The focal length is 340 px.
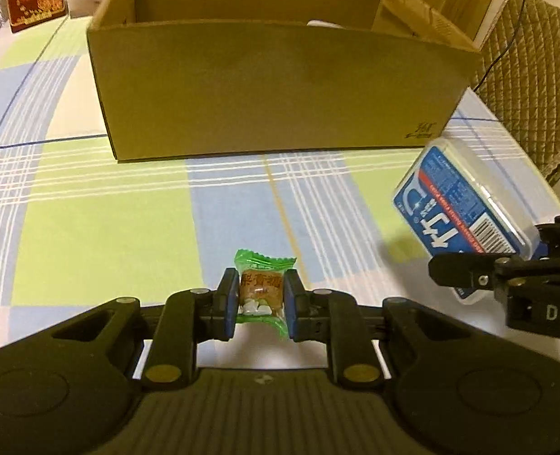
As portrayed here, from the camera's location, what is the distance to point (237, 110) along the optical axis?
25.6cm

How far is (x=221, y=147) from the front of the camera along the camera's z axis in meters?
0.29

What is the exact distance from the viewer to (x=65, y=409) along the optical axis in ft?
0.15

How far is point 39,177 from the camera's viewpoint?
0.25 meters

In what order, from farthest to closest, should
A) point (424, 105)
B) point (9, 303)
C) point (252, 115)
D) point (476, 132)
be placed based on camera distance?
1. point (476, 132)
2. point (424, 105)
3. point (252, 115)
4. point (9, 303)

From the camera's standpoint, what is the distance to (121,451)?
41 millimetres

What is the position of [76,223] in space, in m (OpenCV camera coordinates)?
(-0.160, 0.000, 0.235)

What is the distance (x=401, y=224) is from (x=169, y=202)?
0.651 ft

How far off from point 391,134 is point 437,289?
160mm

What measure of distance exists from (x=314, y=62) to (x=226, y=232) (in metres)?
0.14

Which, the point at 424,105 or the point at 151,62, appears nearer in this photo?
the point at 151,62

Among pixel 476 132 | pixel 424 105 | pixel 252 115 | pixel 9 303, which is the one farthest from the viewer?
pixel 476 132

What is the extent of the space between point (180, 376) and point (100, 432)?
2.2 centimetres

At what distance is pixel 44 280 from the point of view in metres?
0.20

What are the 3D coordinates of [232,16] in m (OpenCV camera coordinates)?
(-0.059, -0.269, 0.370)

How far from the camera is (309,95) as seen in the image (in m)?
0.26

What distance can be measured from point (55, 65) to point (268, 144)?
32.2 centimetres

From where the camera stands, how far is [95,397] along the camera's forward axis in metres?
0.05

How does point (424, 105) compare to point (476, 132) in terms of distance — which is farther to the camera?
point (476, 132)

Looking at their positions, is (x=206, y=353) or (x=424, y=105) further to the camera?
(x=424, y=105)

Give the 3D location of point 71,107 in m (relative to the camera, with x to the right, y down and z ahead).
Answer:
(-0.227, -0.126, 0.302)

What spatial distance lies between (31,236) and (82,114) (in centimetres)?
15.0

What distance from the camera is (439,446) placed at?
0.138 ft
